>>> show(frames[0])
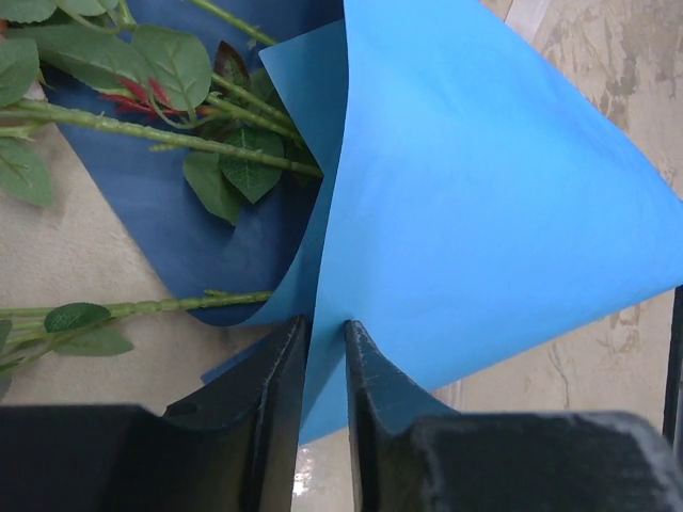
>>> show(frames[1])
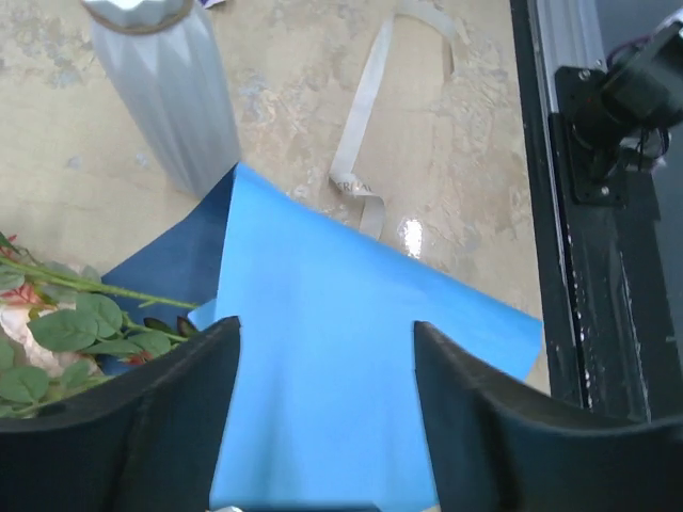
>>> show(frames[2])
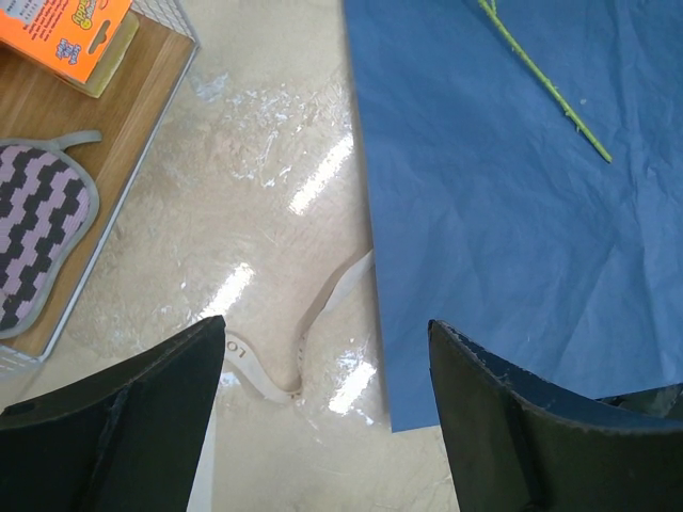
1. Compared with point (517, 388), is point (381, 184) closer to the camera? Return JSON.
{"value": false}
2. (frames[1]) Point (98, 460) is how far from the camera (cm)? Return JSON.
{"value_cm": 6.6}
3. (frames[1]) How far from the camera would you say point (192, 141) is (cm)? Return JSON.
{"value_cm": 34.2}
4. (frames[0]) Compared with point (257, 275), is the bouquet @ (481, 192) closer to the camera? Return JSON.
{"value": true}
